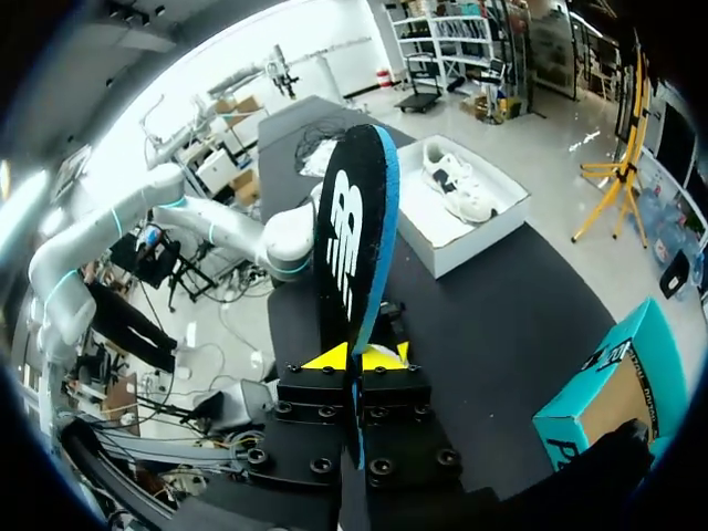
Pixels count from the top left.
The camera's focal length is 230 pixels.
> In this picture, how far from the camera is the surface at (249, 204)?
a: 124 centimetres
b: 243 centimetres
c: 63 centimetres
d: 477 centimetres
b
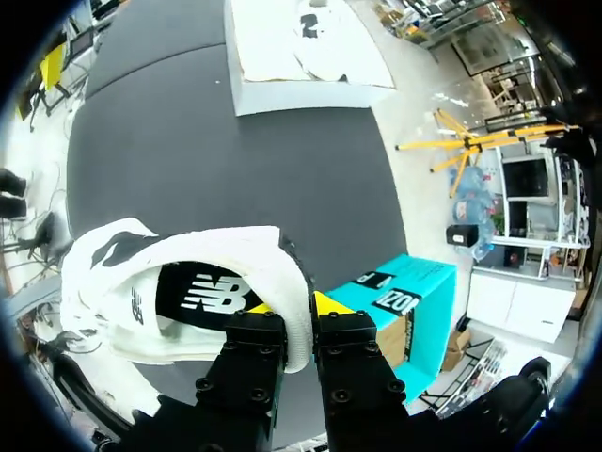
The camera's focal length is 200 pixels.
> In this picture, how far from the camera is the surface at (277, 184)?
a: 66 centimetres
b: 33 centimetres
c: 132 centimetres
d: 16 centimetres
b
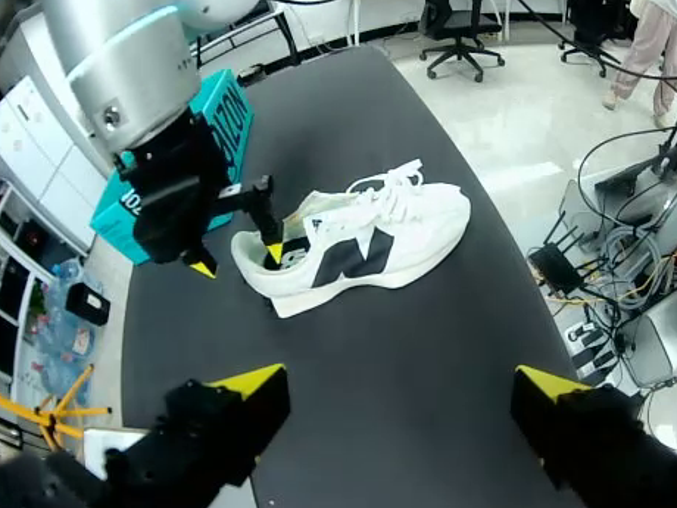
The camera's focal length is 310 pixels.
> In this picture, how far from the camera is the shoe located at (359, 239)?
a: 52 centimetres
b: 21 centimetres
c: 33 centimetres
c
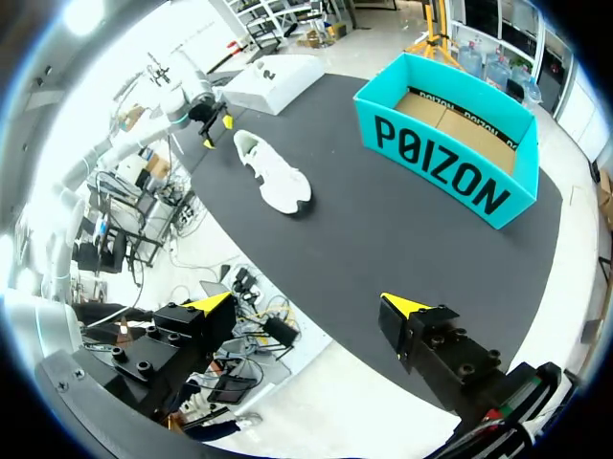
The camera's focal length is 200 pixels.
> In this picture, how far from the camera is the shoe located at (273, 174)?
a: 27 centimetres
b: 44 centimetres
b
